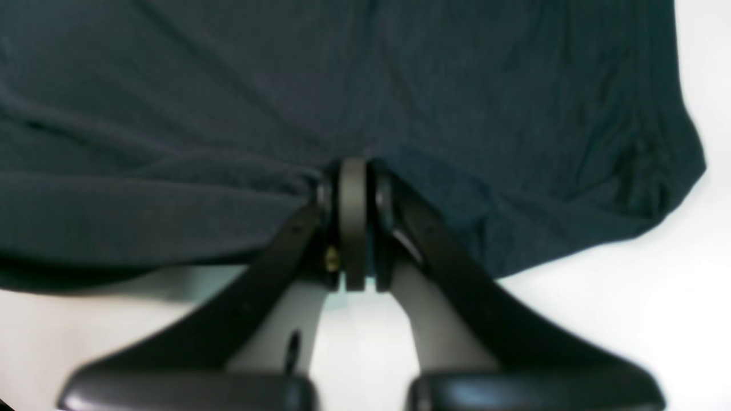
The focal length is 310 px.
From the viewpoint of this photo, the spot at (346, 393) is 176 mm away.
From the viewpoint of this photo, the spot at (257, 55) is 198 mm away.
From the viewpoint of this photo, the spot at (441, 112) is 179 mm away.
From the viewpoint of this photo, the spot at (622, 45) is 167 mm away.
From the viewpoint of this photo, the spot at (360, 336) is 177 mm away.
